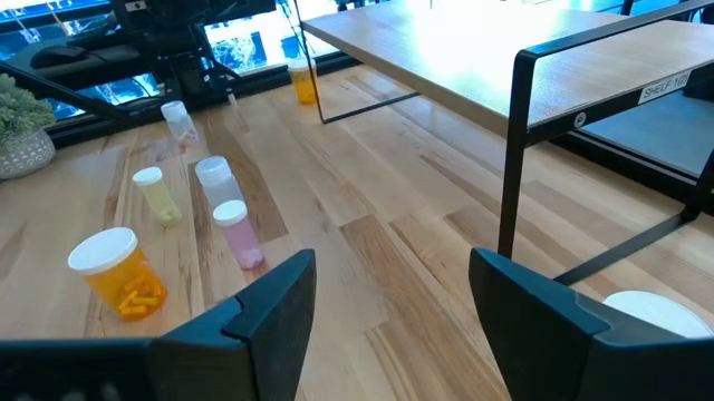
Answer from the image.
Teleop here, how wide is the pink bottle at (231,211) so I can set the jaws? [millimetres] 23
I'd like the distance from the camera to the pink bottle at (231,211). [millimetres] 294
What's the distance from my viewpoint to the white bottle cap at (100,252)? [millimetres] 264
Camera-to-yellowish bottle at (150,182) range? [millimetres] 361
